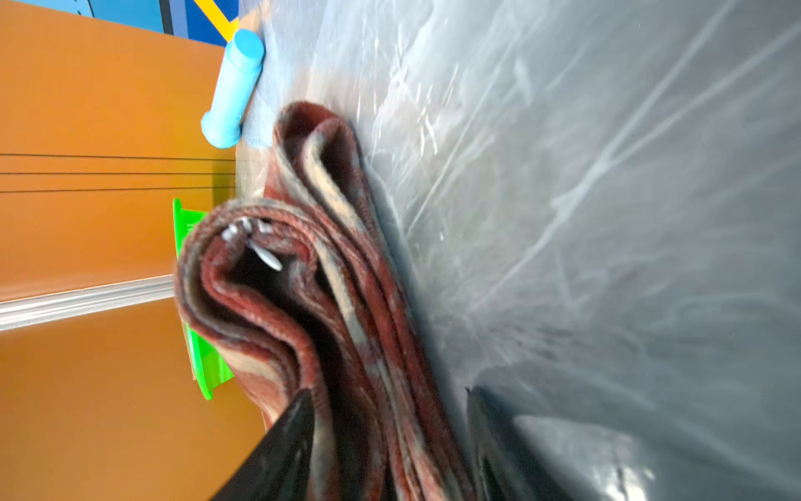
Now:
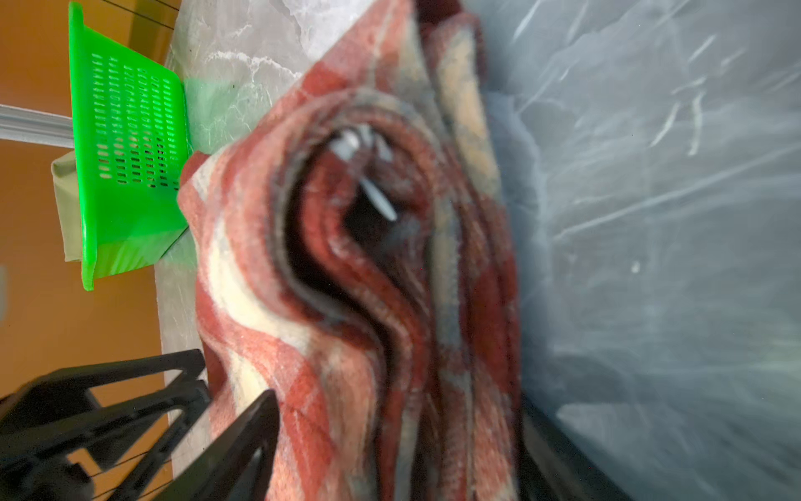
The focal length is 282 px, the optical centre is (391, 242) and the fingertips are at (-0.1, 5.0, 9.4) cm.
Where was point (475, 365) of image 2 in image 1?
[384, 352]
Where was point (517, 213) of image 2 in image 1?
[388, 228]
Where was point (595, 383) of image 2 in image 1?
[456, 333]
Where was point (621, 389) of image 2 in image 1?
[467, 330]
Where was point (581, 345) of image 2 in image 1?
[440, 306]
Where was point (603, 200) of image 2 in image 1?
[416, 200]
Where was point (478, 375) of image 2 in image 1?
[387, 359]
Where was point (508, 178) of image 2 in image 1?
[379, 207]
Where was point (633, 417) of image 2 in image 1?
[479, 350]
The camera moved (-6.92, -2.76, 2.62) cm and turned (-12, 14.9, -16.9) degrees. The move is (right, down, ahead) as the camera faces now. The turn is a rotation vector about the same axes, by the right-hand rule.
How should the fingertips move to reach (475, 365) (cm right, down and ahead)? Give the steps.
In image 1: (384, 352)
Lens distortion: small
With the camera's turn undone = (384, 352) rotated by (12, -14.9, 16.9) degrees = (288, 275)
Shift in x = 288 - 475 = -187 px
Pixels from centre = 288 - 391 = -103 px
Depth = (focal length × move right - pixels from centre × move ahead) / shift = (282 × (-6.92) - (-103) × 2.62) / (-187) = (-1951.44 - (-269.86)) / (-187) = -1681.58 / (-187) = 9.0 cm
Right of the camera ≈ 2.7 cm
Down from the camera ≈ 3.7 cm
Offset = (right, down, depth) - fingertips = (2.7, 3.7, 9.0) - (-0.1, 5.0, 9.4) = (2.8, -1.3, -0.4) cm
Between the fingers? maybe
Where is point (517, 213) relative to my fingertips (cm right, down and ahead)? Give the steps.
In image 1: (388, 228)
Lens distortion: small
With the camera's turn undone = (388, 228) rotated by (12, -14.9, 16.9) degrees = (326, 155)
Shift in x = 326 - 517 = -191 px
Pixels from centre = 326 - 391 = -65 px
Depth = (focal length × move right - pixels from centre × move ahead) / shift = (282 × (-6.92) - (-65) × 2.62) / (-191) = (-1951.44 - (-170.3)) / (-191) = -1781.14 / (-191) = 9.3 cm
Right of the camera = (x - centre x) × depth / focal length = (517 - 391) × 9.3 / 282 = 4.2 cm
Down from the camera = (y - centre y) × depth / focal length = (213 - 242) × 9.3 / 282 = -1.0 cm
Offset = (right, down, depth) - fingertips = (4.2, -1.0, 9.3) - (-0.1, 5.0, 9.4) = (4.3, -6.0, -0.1) cm
Between the fingers? no
